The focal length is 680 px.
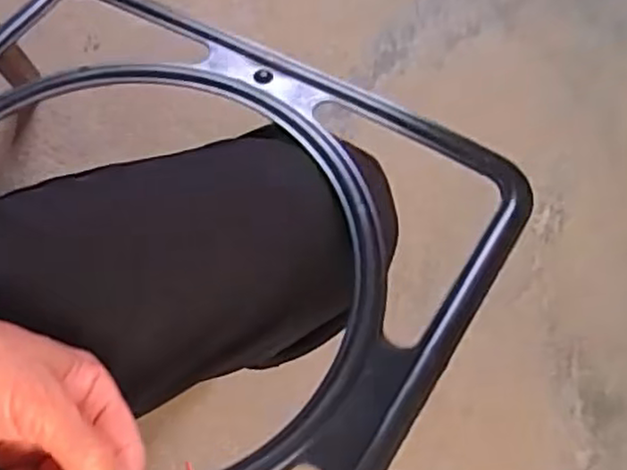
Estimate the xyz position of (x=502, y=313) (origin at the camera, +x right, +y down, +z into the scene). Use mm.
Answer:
(221, 103, 908)

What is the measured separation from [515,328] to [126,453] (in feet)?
2.287

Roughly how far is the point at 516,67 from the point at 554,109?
78 millimetres

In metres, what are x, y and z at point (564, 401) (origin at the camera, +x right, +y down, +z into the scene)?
(0.300, 0.215, 0.918)

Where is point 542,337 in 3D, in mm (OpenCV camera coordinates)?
(275, 137, 935)

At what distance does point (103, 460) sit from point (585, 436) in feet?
2.556

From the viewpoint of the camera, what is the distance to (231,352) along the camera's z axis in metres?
0.398

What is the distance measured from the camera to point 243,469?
0.298 meters

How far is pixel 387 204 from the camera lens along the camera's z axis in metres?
0.423

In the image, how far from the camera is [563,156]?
100.8 cm

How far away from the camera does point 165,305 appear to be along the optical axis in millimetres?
374

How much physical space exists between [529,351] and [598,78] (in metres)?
0.403

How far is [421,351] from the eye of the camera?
33.8 centimetres

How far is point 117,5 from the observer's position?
1.459 ft

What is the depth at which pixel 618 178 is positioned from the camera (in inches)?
40.08

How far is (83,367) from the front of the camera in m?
0.299
